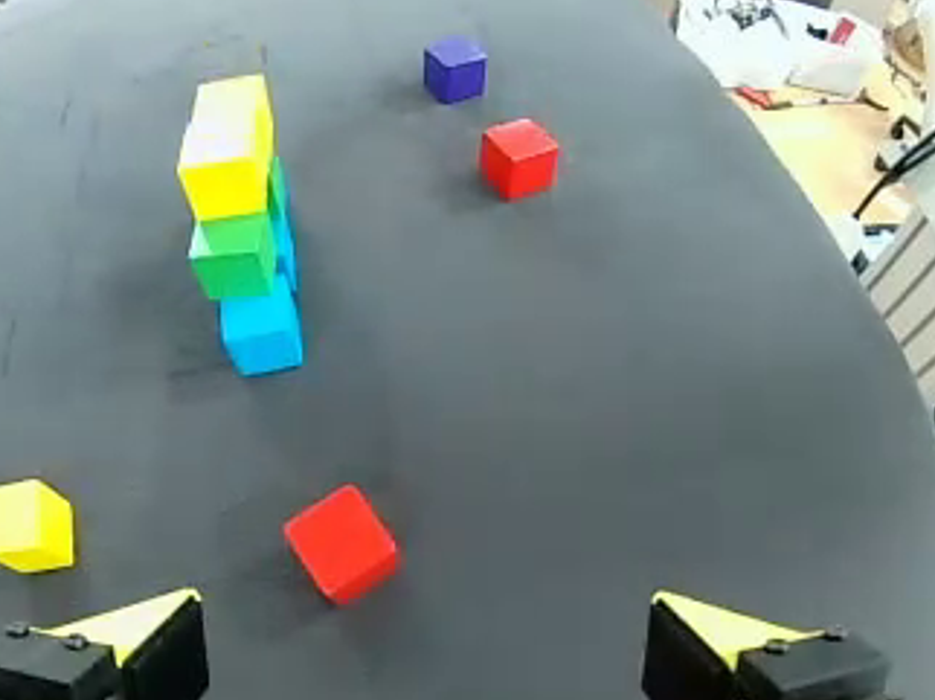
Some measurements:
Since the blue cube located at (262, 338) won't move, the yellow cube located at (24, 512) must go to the right in the image to meet it.
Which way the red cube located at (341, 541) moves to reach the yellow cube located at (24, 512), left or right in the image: left.
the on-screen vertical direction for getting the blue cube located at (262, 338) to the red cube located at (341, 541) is down
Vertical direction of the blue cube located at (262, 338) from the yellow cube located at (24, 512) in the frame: up
